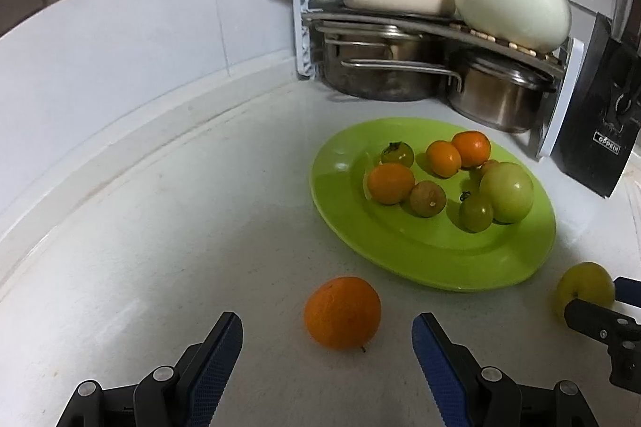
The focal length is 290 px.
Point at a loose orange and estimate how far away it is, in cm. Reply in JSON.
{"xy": [342, 313], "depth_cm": 13.6}
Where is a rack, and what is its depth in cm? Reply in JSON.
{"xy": [425, 23], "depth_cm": 26.5}
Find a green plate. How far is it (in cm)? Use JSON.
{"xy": [430, 247], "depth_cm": 19.3}
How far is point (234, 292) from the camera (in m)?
0.183
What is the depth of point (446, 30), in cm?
25.0
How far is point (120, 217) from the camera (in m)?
0.236
